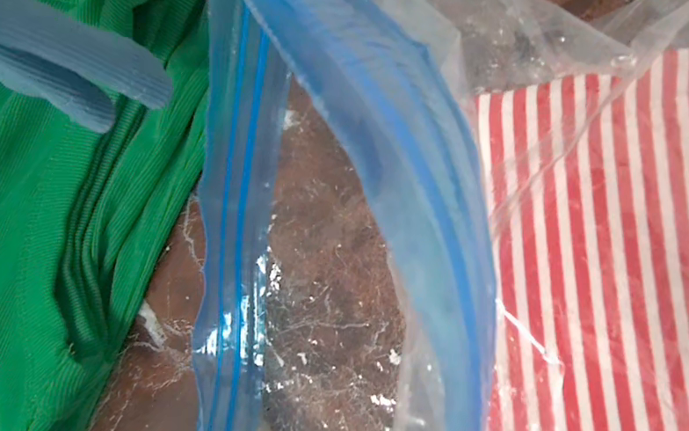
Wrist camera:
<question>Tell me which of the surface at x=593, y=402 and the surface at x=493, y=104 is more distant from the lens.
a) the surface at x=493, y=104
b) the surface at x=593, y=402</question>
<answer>a</answer>
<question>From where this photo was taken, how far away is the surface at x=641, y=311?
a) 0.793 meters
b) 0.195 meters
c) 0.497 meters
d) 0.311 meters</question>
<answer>b</answer>
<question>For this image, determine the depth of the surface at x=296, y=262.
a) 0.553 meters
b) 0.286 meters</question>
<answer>b</answer>
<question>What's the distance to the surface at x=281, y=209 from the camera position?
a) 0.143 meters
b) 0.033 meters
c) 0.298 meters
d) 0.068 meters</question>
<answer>c</answer>
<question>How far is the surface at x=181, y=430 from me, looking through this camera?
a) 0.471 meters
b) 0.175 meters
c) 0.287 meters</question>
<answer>c</answer>
